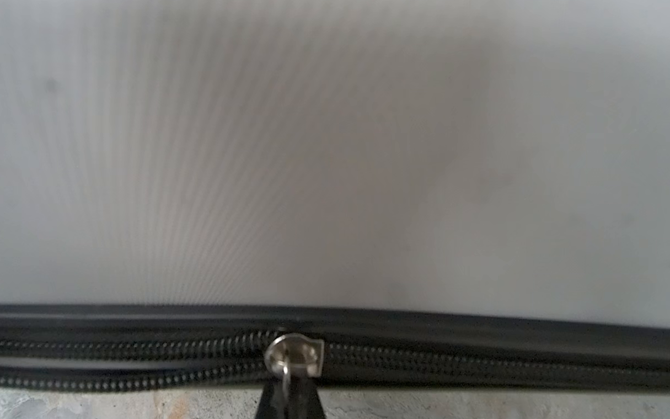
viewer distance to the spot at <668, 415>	24 cm
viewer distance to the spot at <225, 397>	18 cm
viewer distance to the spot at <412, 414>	20 cm
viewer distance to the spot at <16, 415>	16 cm
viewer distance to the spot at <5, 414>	16 cm
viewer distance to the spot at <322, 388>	14 cm
